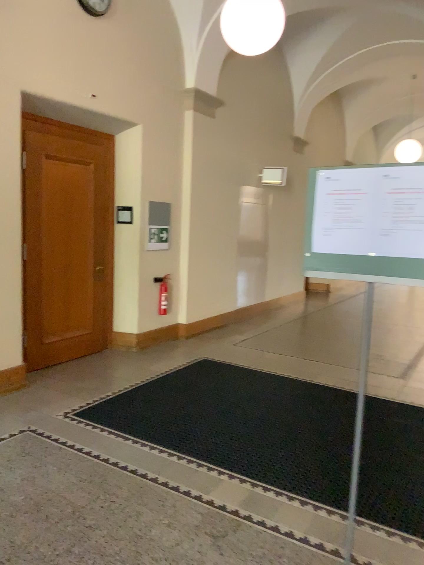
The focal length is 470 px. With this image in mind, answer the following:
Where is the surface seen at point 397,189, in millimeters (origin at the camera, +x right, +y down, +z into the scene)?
(610, -283, 1545)

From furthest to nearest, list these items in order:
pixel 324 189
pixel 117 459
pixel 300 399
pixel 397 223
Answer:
pixel 300 399 → pixel 117 459 → pixel 324 189 → pixel 397 223

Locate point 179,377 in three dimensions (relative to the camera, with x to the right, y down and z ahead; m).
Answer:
(-0.33, 1.03, 4.80)

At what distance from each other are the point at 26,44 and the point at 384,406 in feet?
14.7

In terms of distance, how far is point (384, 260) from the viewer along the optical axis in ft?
5.19

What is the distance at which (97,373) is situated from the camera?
4859mm

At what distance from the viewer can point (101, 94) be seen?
4746 millimetres

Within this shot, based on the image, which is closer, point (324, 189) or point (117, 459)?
point (324, 189)

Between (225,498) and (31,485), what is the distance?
115 cm

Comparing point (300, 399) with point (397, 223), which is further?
point (300, 399)

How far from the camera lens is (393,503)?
278cm

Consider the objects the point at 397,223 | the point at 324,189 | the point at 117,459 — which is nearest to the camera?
the point at 397,223

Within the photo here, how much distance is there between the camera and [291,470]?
310 centimetres

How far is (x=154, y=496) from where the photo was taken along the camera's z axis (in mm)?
2742

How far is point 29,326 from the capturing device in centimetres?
452

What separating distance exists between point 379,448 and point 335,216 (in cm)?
246

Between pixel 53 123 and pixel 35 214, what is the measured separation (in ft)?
3.07

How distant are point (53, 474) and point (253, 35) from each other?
11.1ft

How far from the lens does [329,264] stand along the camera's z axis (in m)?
1.68

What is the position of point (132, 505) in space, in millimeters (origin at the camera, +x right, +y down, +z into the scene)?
(-442, 1289, 2652)

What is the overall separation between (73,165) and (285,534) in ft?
13.1

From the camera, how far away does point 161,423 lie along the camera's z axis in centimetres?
371
